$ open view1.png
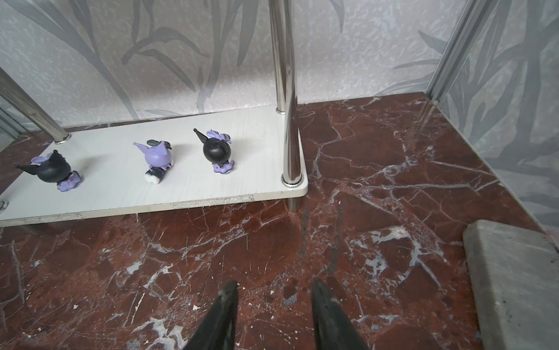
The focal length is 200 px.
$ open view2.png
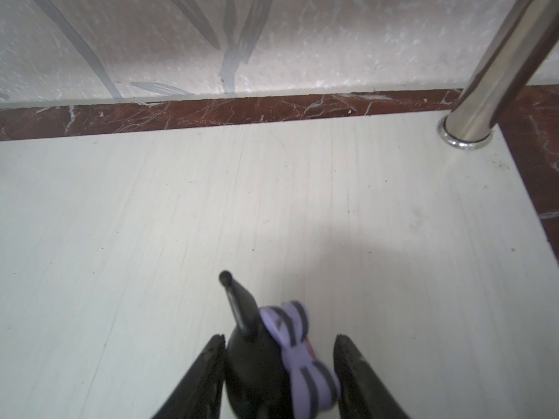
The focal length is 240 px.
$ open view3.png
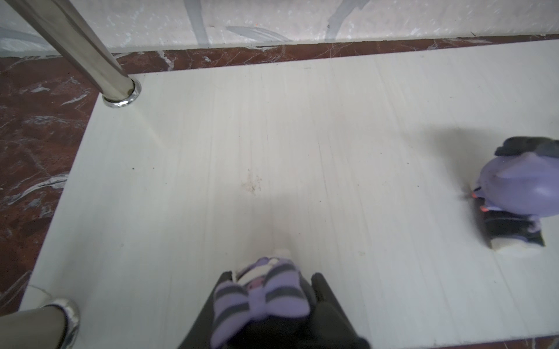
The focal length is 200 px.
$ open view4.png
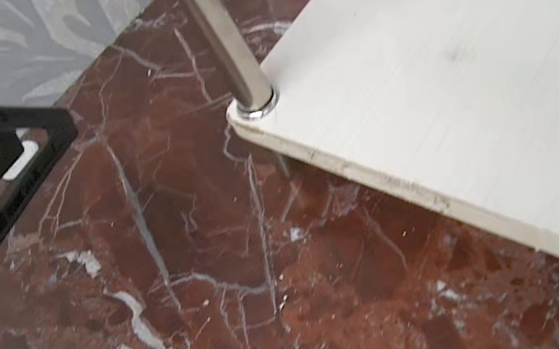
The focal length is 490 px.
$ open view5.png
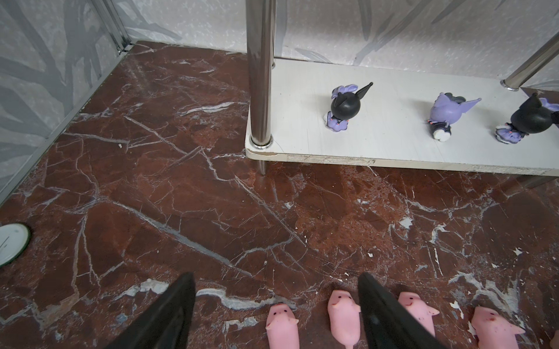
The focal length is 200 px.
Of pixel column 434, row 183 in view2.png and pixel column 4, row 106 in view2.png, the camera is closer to pixel column 434, row 183 in view2.png.
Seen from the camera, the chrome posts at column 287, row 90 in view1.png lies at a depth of seventeen centimetres.
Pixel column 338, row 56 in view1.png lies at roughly forty-five centimetres from the camera.
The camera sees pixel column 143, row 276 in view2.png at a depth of fifteen centimetres.
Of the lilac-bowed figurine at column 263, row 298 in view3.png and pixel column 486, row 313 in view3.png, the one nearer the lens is the lilac-bowed figurine at column 263, row 298 in view3.png.
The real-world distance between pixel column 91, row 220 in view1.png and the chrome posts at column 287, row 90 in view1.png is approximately forty-one centimetres.
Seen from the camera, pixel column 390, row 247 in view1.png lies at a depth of twenty-seven centimetres.
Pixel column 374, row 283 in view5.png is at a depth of eight centimetres.
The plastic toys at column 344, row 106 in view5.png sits twenty-four centimetres from the camera.
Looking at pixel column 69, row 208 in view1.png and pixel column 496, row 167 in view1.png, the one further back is pixel column 496, row 167 in view1.png.
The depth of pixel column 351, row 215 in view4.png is thirty-four centimetres.
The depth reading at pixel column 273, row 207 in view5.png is twenty-eight centimetres.
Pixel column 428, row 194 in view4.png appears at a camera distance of twenty-six centimetres.
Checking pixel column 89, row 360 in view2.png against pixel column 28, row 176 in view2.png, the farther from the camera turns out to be pixel column 28, row 176 in view2.png.
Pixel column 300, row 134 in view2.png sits eighteen centimetres from the camera.
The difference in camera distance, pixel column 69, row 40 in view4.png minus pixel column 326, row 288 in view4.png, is thirty-four centimetres.
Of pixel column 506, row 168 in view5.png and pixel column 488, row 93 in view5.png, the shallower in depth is pixel column 506, row 168 in view5.png.
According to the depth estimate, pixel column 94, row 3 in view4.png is sixty-seven centimetres from the camera.
